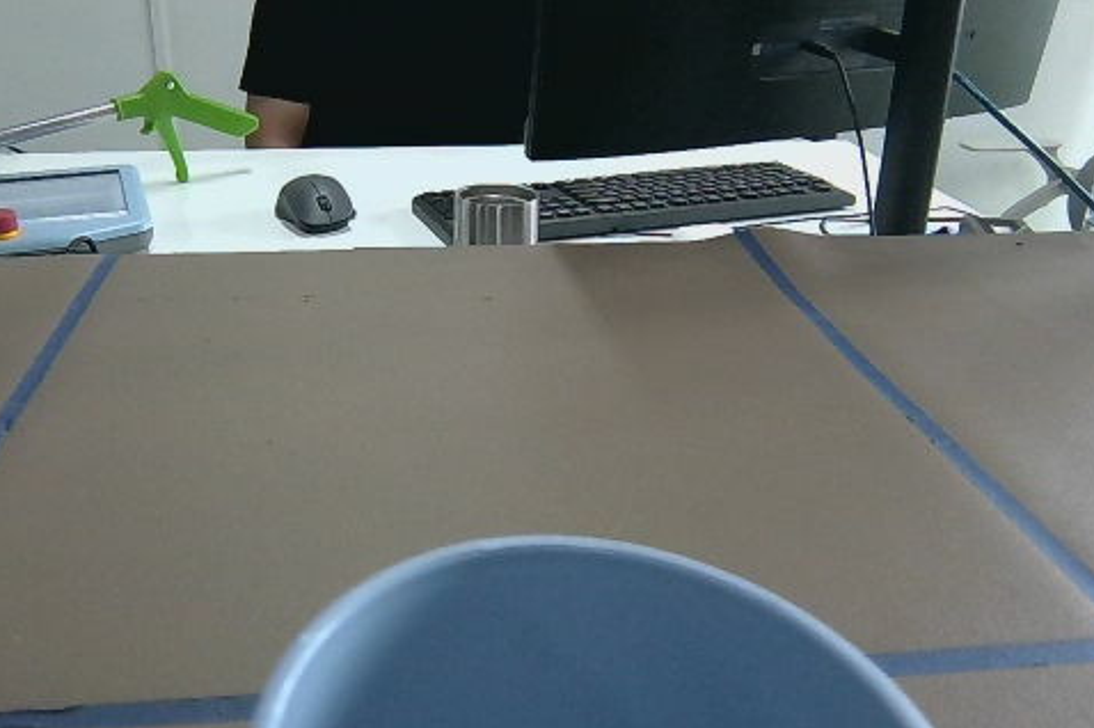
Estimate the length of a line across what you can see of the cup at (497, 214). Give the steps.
Physical size ≈ 5.6 cm
Edge pixels: (454, 214), (536, 214)
Apparent size = 536 − 454 = 82 px
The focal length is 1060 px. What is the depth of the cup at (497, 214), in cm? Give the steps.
Distance from the camera = focal length × physical size / apparent size = 1060 × 5.6 / 82 = 72.4 cm
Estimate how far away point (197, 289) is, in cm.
60.2
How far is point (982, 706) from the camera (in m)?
0.305
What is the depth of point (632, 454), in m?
0.437
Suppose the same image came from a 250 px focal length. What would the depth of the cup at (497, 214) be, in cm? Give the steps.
Distance from the camera = focal length × physical size / apparent size = 250 × 5.6 / 82 = 17.1 cm
